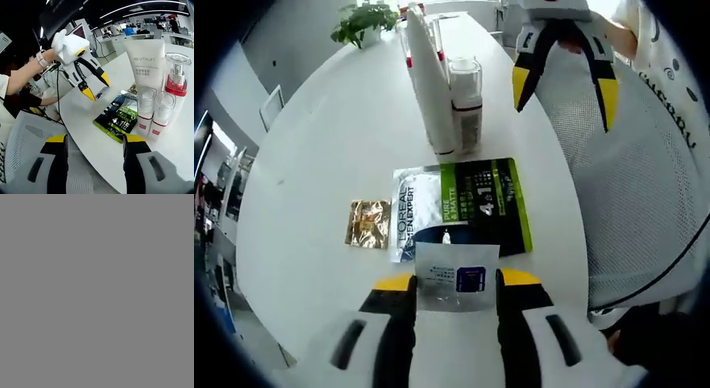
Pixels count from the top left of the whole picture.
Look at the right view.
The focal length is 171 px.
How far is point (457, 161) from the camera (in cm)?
21.2
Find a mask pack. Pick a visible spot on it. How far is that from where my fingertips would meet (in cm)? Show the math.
Where the fingertips would meet: pixel (452, 259), depth ≈ 12.4 cm
Mask pack: pixel (463, 207), depth ≈ 19.1 cm
Ahead = object depth − fingertip depth = 19.1 − 12.4 = 6.7 cm
Right of the fingertips ≈ 1.2 cm
Down from the fingertips ≈ -3.5 cm
Total distance = √(ahead² + right² + down²) = √(6.7² + 1.2² + (-3.5)²) = 7.7 cm
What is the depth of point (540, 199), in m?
0.190
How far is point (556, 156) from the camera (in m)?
0.210
